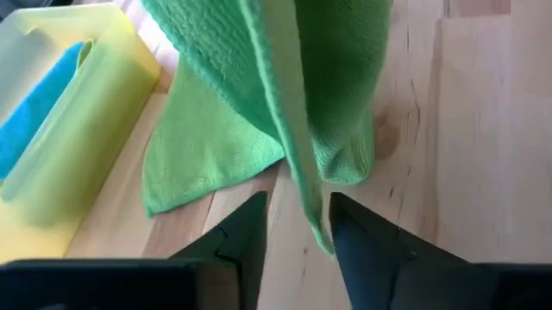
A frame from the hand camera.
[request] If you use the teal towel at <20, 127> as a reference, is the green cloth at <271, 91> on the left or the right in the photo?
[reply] Right.
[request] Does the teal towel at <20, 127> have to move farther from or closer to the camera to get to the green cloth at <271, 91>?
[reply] Closer.
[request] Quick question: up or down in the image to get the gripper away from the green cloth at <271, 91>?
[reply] Down.
